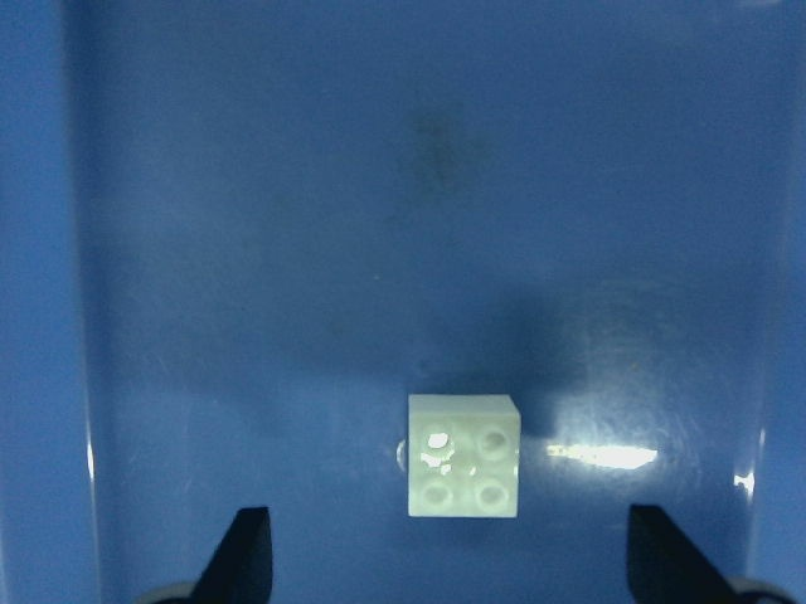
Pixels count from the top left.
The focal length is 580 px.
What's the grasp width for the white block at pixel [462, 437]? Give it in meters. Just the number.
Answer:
0.033
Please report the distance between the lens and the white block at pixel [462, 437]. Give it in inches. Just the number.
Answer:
6.9
